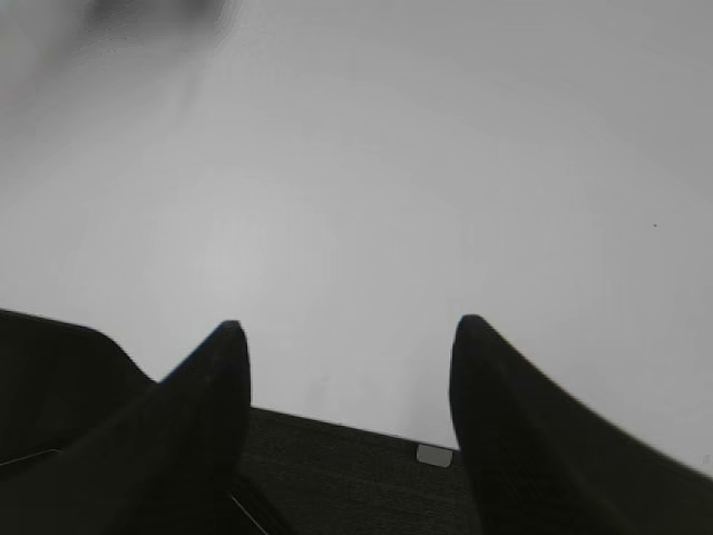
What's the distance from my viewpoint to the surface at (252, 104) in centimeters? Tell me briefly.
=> 37.0 cm from the camera.
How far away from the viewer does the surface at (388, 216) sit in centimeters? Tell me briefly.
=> I'd say 34.4 cm.
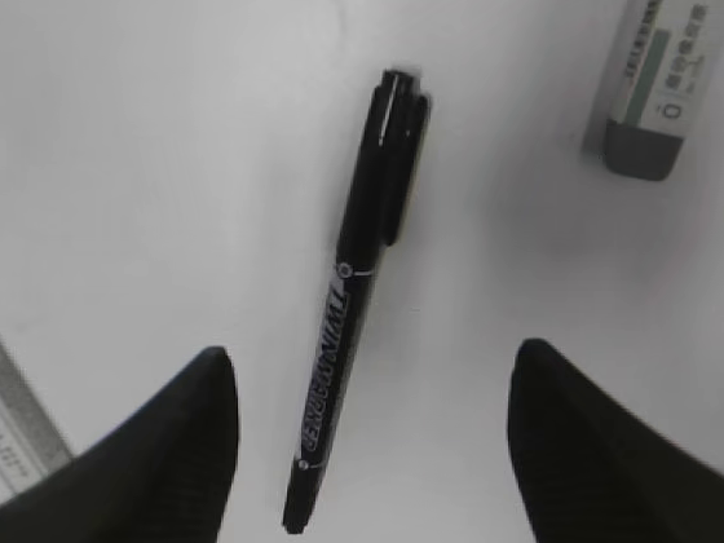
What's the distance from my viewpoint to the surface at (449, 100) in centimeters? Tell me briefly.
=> 15.0 cm from the camera.
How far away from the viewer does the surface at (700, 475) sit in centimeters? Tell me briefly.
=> I'd say 7.6 cm.
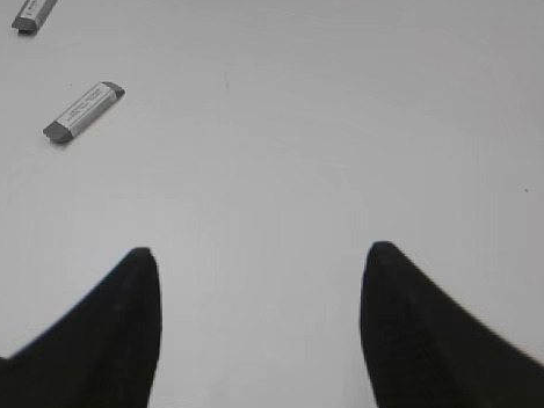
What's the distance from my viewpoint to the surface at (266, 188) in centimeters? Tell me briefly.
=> 38.1 cm from the camera.
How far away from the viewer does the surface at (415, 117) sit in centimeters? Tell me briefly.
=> I'd say 41.0 cm.
